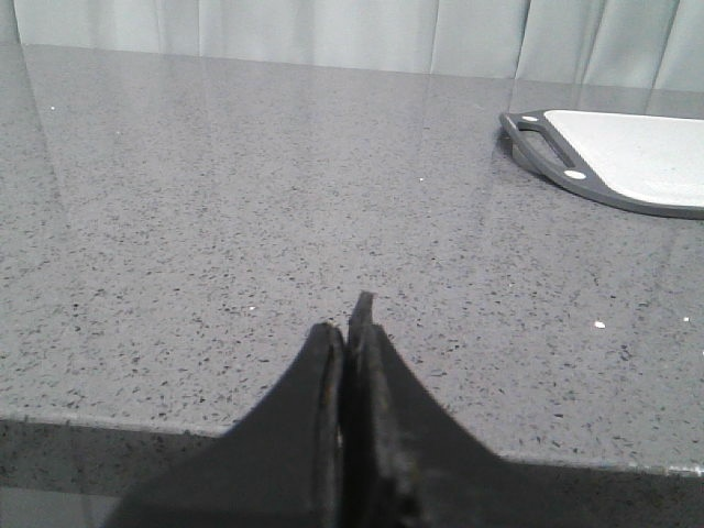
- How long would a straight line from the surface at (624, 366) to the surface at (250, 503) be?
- around 20.7 cm
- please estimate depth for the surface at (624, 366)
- around 22.3 cm
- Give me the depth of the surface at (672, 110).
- around 62.5 cm
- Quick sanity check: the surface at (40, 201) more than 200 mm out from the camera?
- yes
